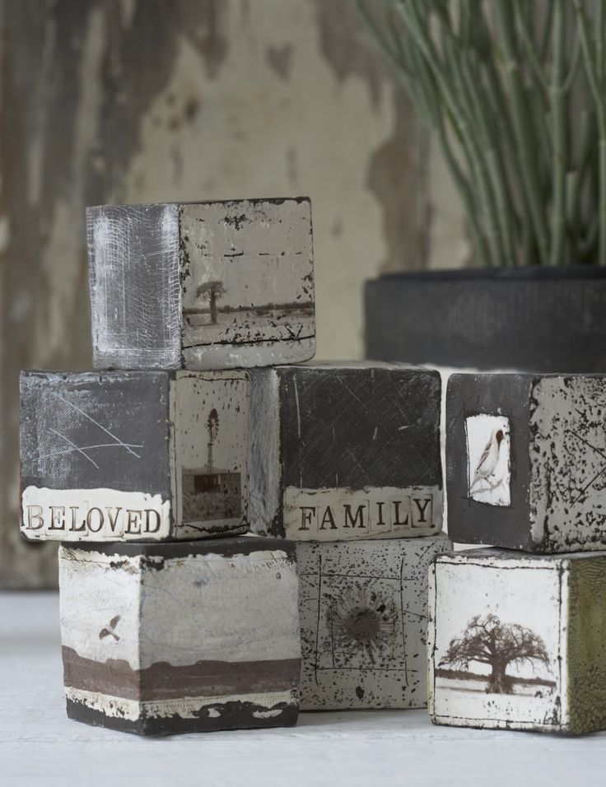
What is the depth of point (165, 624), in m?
1.277
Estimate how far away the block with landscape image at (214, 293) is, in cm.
131.1
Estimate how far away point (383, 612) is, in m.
1.330
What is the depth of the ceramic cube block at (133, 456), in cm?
128.8
